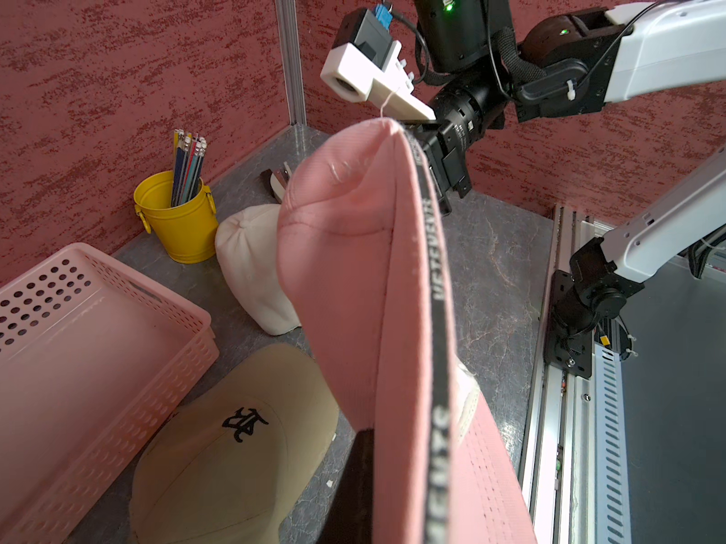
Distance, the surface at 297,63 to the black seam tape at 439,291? 35.4in.
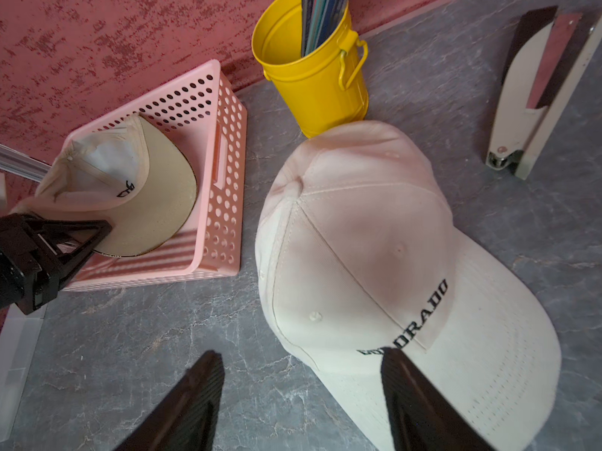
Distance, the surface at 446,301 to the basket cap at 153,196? 14.9in.
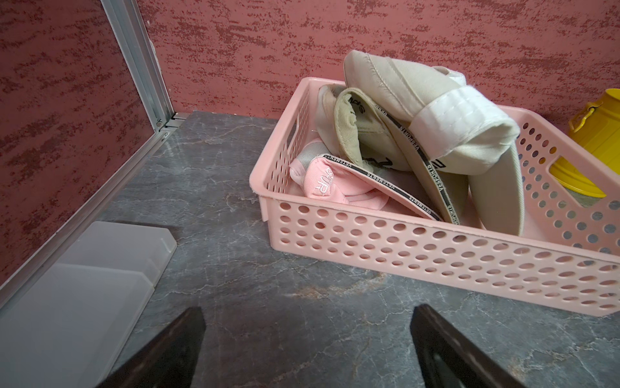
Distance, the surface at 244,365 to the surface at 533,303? 10.5in.
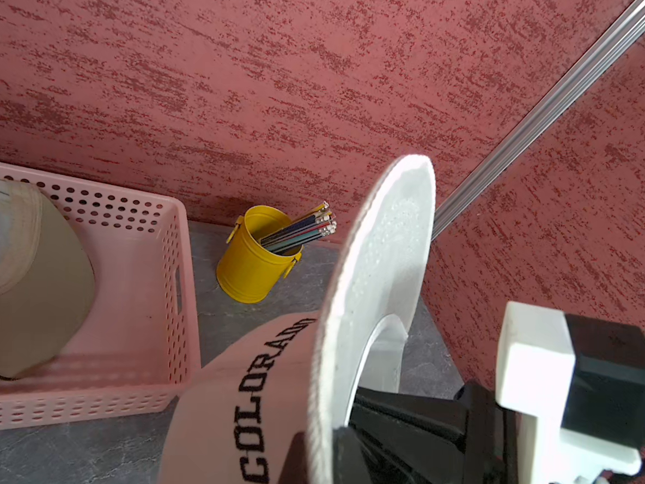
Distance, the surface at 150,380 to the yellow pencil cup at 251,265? 7.2in.
